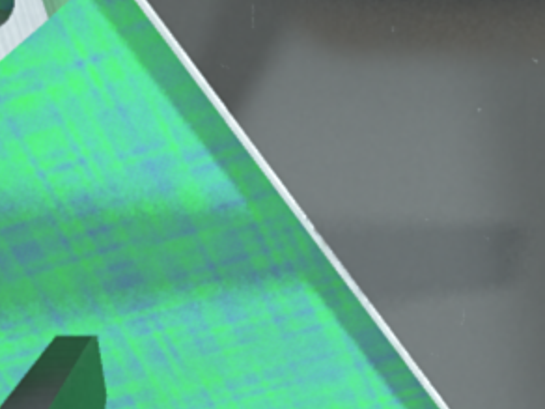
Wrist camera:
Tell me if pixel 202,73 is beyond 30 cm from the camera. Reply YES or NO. NO
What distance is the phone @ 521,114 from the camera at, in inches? Roughly 5.2 in
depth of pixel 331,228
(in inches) Roughly 5.8 in
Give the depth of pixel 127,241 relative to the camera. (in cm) Roughly 16.4 cm
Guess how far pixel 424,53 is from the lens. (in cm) Roughly 13.0 cm
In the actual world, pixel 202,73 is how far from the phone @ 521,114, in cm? Roughly 4.8 cm
